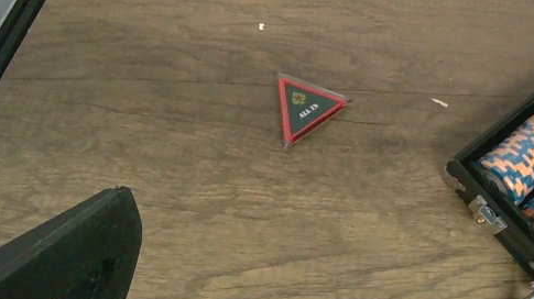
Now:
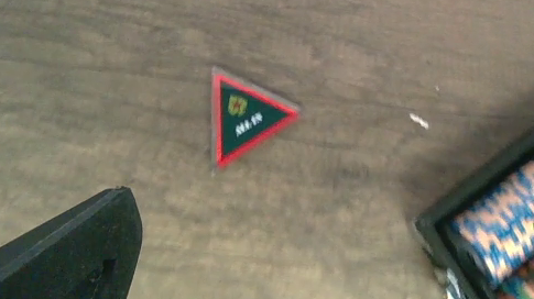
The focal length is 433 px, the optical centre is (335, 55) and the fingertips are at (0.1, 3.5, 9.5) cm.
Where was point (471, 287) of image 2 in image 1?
[499, 206]
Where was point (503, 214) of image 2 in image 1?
[514, 148]
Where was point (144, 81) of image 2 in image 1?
[228, 87]
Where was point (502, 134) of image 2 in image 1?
[508, 107]
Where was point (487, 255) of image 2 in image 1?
[505, 175]
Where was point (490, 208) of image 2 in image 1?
[503, 146]
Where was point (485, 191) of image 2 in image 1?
[498, 138]
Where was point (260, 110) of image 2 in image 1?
[316, 101]
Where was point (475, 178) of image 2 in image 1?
[488, 130]
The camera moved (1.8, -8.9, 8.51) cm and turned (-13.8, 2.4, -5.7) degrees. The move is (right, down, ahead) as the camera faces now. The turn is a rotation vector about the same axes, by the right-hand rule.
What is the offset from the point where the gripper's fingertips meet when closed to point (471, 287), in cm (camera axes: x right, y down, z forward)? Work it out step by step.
Same point in image 1: (499, 206)
Lens distortion: small
Without the rotation = (499, 206) rotated by (13.8, -2.4, 5.7) degrees = (461, 108)
Disparity in y = 108 - 287 = -179 px
Pixels from centre = 108 - 55 = 53 px
Depth = (focal length * move down - pixels from centre * move ahead) / disparity = (433 * (-8.9) - 53 * 8.51) / (-179) = (-3853.7 - 451.03) / (-179) = -4304.73 / (-179) = 24.0 cm
Right of the camera ≈ 7.6 cm
Down from the camera ≈ 13.0 cm
Offset = (right, down, depth) - fingertips = (7.6, 13.0, 24.0) - (0.1, 3.5, 9.5) = (7.5, 9.5, 14.5) cm
Between the fingers? no
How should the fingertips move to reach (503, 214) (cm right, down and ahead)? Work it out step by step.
Same point in image 1: (514, 148)
Lens distortion: small
Without the rotation = (514, 148) rotated by (13.8, -2.4, 5.7) degrees = (484, 57)
Disparity in y = 57 - 214 = -157 px
Pixels from centre = 57 - 55 = 2 px
Depth = (focal length * move down - pixels from centre * move ahead) / disparity = (433 * (-8.9) - 2 * 8.51) / (-157) = (-3853.7 - 17.02) / (-157) = -3870.72 / (-157) = 24.7 cm
Right of the camera ≈ 9.6 cm
Down from the camera ≈ 9.2 cm
Offset = (right, down, depth) - fingertips = (9.6, 9.2, 24.7) - (0.1, 3.5, 9.5) = (9.5, 5.7, 15.2) cm
Between the fingers? no
